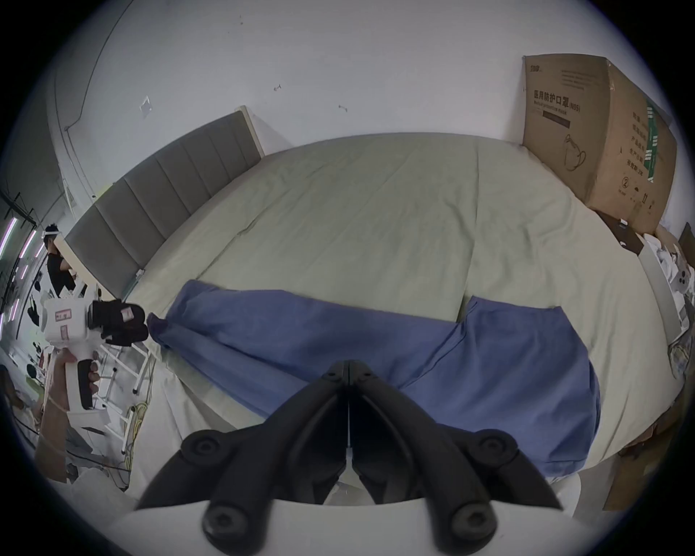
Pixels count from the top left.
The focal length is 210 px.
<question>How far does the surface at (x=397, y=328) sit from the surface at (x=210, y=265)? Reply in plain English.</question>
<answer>Roughly 16.2 in.</answer>
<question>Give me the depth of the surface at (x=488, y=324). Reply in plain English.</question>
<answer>7.6 in.</answer>
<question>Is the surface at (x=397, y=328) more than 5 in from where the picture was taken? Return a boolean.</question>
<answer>true</answer>
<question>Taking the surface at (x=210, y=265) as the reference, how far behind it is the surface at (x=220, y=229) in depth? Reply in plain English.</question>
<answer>4.1 in behind.</answer>
